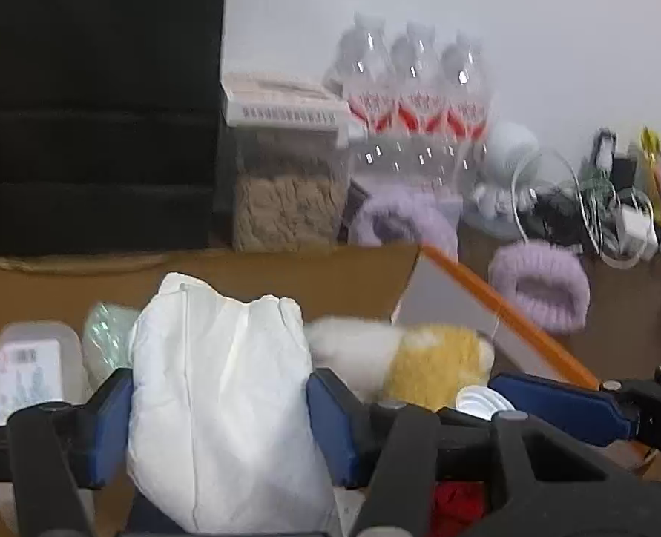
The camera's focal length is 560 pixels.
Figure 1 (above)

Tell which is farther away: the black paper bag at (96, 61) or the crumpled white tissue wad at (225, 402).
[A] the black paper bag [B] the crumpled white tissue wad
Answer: [A]
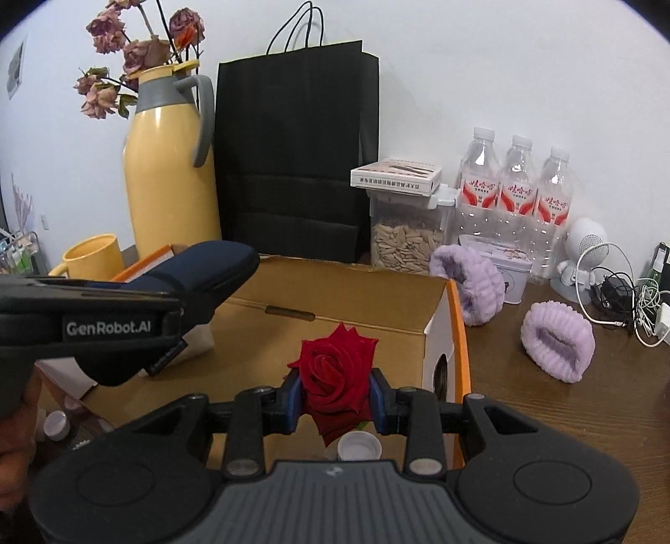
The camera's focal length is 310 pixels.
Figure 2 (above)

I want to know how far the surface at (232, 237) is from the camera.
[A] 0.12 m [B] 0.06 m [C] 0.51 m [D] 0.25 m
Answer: [C]
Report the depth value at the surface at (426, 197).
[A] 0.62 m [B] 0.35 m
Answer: [B]
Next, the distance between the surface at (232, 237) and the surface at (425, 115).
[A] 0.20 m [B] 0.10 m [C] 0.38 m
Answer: [C]
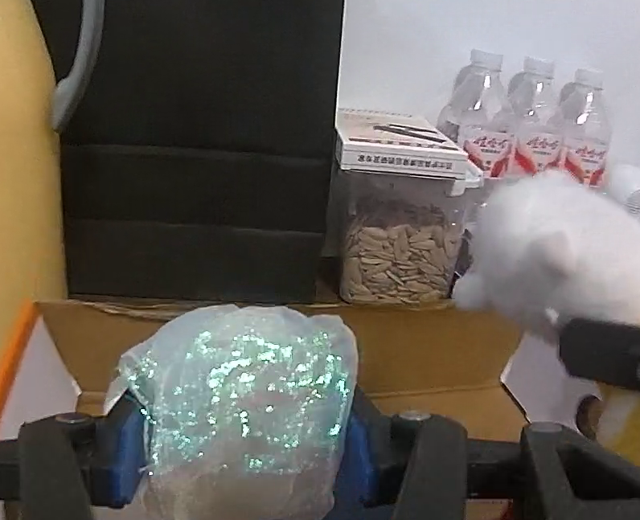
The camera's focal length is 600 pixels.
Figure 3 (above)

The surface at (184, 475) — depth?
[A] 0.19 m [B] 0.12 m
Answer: [B]
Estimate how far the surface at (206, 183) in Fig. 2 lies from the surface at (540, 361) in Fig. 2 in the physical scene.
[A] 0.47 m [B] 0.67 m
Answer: [A]
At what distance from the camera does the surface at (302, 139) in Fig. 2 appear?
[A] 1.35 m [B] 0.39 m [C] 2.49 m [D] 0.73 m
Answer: [B]
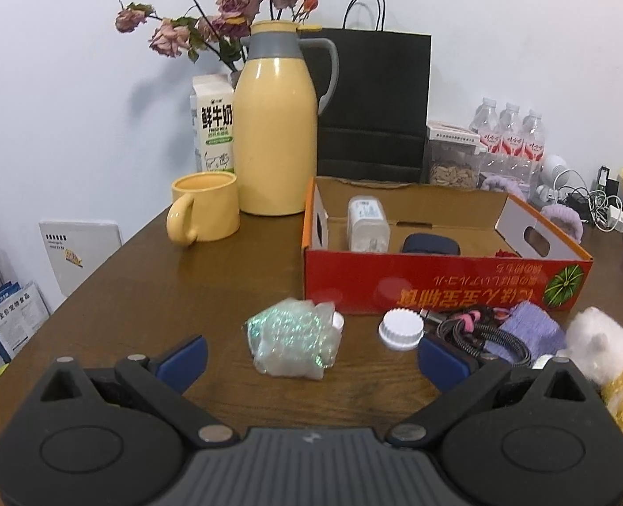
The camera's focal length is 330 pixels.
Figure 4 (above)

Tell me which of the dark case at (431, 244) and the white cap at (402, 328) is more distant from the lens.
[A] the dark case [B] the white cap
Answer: [A]
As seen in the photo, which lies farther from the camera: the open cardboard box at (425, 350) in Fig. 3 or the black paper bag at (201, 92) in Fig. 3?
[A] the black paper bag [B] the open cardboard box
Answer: [A]
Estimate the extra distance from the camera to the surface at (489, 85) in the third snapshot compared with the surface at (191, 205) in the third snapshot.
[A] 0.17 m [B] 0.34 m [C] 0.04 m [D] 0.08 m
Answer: [D]
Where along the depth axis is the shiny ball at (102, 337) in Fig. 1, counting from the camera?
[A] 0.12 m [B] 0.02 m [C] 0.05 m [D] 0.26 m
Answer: [D]
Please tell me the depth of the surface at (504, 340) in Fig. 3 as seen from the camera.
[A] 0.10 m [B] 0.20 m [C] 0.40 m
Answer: [C]
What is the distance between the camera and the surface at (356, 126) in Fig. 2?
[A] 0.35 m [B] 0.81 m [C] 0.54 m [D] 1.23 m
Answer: [A]
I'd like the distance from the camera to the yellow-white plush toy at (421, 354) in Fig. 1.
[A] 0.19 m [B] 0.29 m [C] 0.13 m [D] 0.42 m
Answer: [B]
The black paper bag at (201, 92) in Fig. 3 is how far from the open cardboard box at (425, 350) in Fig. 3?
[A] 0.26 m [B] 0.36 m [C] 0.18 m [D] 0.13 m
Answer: [A]
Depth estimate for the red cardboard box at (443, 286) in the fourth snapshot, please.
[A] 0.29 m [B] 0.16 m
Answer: [A]
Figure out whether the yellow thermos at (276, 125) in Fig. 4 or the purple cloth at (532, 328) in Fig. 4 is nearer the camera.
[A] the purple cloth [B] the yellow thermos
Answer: [A]
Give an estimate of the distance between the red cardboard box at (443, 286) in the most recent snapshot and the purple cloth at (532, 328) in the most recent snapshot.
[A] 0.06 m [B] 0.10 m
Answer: [B]
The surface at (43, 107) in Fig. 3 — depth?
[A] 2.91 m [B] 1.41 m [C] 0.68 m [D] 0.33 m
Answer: [D]
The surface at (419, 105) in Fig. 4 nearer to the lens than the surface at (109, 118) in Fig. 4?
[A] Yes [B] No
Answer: [A]
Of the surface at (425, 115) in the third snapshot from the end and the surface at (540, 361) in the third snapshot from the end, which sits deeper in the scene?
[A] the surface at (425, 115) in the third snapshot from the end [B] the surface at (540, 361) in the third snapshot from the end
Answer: [A]
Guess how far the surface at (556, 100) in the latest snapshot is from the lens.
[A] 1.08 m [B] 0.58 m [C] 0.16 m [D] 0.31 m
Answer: [B]
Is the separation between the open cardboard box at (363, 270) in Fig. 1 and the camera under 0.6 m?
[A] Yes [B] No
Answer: [A]
